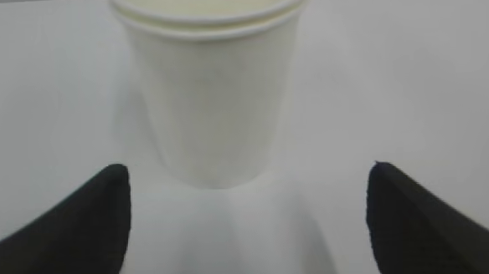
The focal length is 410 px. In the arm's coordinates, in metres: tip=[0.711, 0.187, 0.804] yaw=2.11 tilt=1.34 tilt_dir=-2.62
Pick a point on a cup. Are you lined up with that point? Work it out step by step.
Cup: at (198, 20)
Where the gripper would land if it went straight down: (241, 270)
Error right in the image ≈ -0.018 m
Error up in the image ≈ 0.027 m
Image right, in the arm's axes = (cos(yaw), sin(yaw)) = (cos(2.11), sin(2.11)) = (-0.513, 0.858)
Image up, in the arm's axes = (-sin(yaw), cos(yaw)) = (-0.858, -0.513)
Move = error right * image right + error up * image up = -0.018 * (-0.513, 0.858) + 0.027 * (-0.858, -0.513) = (-0.014, -0.029) m
Target = tip + move = (0.711, 0.187) + (-0.014, -0.029) = (0.697, 0.158) m
Distance to move = sqrt((-0.014)^2 + (-0.029)^2) = 0.032 m
Lined up (within 0.02 m)? 0.032 >= 0.02, so no
